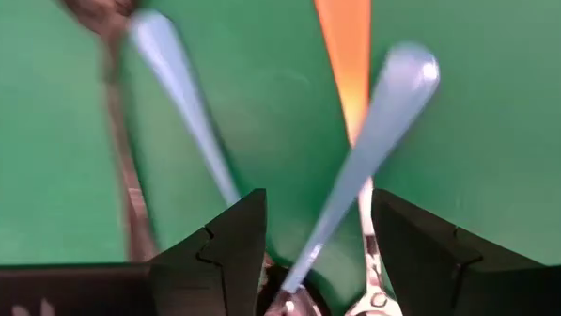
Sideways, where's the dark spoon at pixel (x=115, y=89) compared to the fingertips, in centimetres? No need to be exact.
left 9 cm
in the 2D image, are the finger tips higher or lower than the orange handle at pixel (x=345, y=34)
lower
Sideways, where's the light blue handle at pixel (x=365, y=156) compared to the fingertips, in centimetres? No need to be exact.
right 2 cm
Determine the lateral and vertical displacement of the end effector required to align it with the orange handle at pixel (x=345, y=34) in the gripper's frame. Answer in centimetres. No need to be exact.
right 1 cm, up 6 cm
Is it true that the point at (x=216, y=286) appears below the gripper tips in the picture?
yes
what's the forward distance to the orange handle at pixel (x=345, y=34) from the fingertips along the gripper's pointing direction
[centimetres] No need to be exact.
~3 cm
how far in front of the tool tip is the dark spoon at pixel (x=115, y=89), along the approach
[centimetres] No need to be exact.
~4 cm
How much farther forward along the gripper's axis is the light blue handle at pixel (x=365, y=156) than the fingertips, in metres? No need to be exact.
~0.02 m
